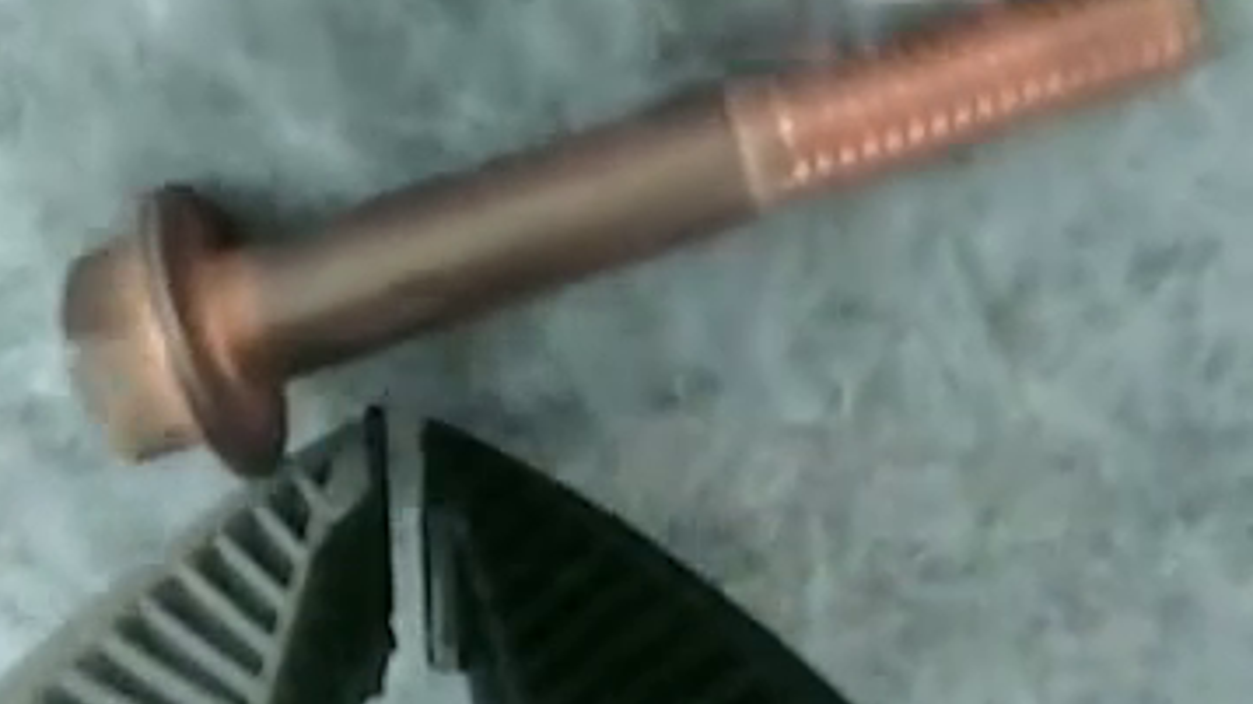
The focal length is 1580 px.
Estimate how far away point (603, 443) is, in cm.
13.5
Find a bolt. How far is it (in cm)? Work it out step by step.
Pixel: (628, 194)
Edges: (71, 365), (1119, 97)
Apparent size = sqrt((1119 - 71)**2 + (365 - 97)**2) = 1082 px
Real size ~ 7.9 cm
Depth = focal length * real size / apparent size = 1580 * 7.9 / 1082 = 11.5 cm
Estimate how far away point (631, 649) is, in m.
0.103
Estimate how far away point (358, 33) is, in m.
0.114
